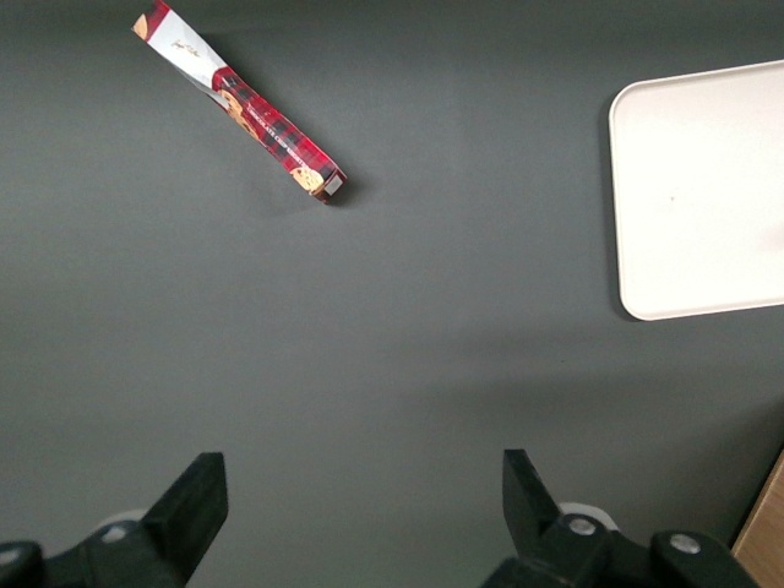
In the wrist camera image, does the gripper need to move up or down to point straight at the box seen at <238, 99>?
A. up
B. down
-> A.
how far do the fingers have to go forward to get to the box seen at <238, 99>
A. 33 centimetres
B. 63 centimetres
-> A.
lateral delta fingertips to the box seen at <238, 99>
A. left by 14 centimetres
B. right by 14 centimetres
-> A.
